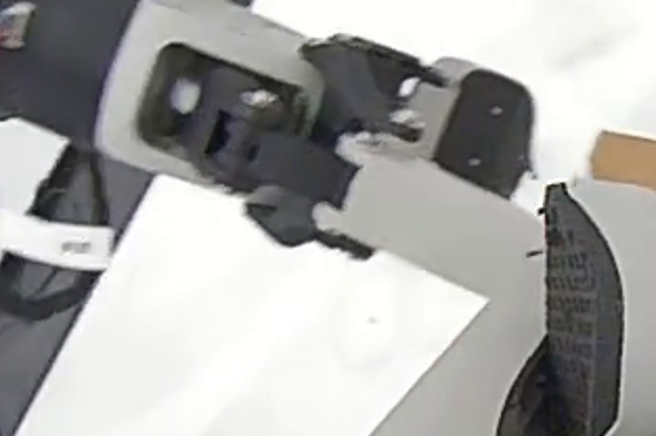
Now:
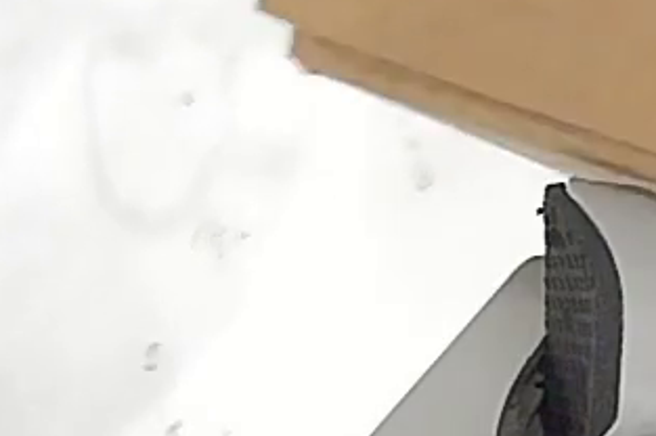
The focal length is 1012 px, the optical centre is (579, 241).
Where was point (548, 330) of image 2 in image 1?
on the gripper
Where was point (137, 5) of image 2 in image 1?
[401, 339]
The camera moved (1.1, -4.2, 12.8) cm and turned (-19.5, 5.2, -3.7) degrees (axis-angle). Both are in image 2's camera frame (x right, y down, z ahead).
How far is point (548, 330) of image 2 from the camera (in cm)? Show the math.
Match in image 1: it moves with the camera, so can't triangulate
Depth ≈ 11.4 cm
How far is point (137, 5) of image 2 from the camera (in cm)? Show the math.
Match in image 1: (401, 339)
Lens distortion: small
Without the rotation = (401, 339) rotated by (19.5, -5.2, 3.7) degrees = (303, -28)
Disparity in x = 303 - 137 = 166 px
Pixels from centre = 303 - 579 = -276 px
Depth = (focal length · move right - pixels from centre · move ahead) / disparity = (1012 · 1.1 - (-276) · 12.8) / 166 = (1113.2 - (-3532.8)) / 166 = 4646 / 166 = 28.0 cm
